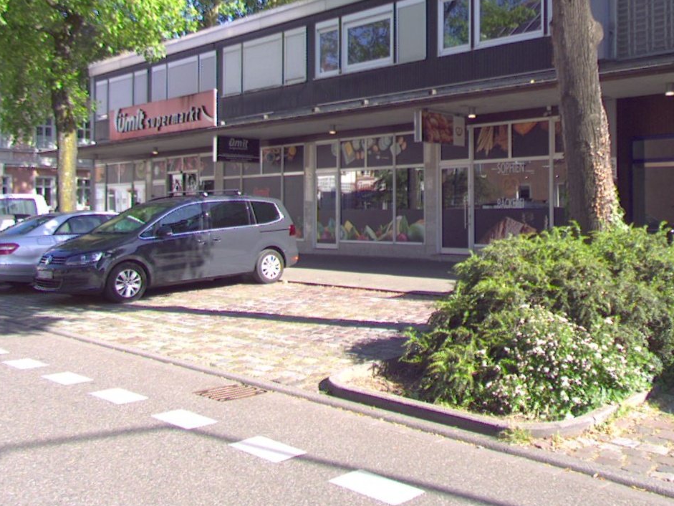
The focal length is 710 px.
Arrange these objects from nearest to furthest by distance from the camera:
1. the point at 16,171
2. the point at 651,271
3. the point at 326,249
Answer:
the point at 651,271 → the point at 326,249 → the point at 16,171

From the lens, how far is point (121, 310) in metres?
11.7

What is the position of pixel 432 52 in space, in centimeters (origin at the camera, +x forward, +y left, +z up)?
(1709, -236, 478)

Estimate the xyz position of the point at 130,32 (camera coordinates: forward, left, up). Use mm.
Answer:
(18144, 5114, 5357)

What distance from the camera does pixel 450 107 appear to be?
1474cm

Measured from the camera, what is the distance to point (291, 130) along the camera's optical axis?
1914 cm

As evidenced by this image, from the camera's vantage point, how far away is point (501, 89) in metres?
13.1

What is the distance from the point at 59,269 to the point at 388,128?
29.9ft

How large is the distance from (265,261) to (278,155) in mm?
8147

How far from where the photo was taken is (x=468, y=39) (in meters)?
16.2

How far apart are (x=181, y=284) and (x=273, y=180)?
9.24m

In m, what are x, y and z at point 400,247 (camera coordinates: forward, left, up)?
(18.08, -1.62, 0.14)

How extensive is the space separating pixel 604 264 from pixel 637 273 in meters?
0.32

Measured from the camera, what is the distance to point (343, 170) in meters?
19.5

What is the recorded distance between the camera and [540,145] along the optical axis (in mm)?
14906

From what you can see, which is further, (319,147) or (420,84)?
(319,147)

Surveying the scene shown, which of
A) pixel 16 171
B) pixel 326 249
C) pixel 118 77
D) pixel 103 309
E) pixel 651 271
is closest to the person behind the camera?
pixel 651 271

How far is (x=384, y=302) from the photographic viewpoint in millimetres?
11379

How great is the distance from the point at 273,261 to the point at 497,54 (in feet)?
22.2

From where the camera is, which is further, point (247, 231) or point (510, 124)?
point (510, 124)

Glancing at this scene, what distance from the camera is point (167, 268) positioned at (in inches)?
502

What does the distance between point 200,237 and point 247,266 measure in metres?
1.14

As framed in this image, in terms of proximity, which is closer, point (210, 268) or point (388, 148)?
point (210, 268)
